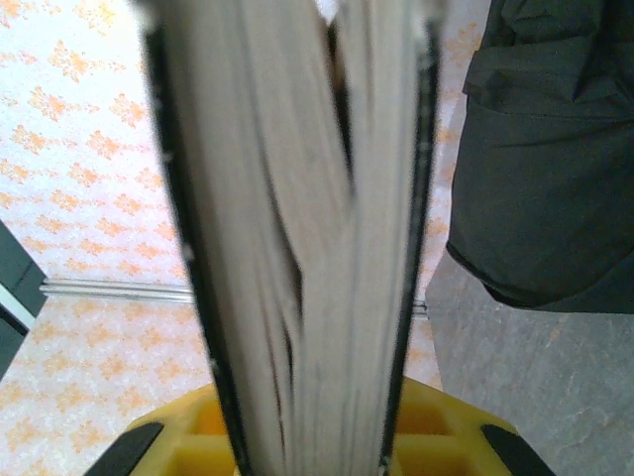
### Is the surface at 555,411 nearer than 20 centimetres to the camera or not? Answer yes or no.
no

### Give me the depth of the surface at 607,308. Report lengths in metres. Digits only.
0.282

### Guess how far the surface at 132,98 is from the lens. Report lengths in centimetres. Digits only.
59.1

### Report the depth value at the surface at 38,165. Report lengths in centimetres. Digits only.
69.1

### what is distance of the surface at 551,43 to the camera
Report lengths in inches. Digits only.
11.5

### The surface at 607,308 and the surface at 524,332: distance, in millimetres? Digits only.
244

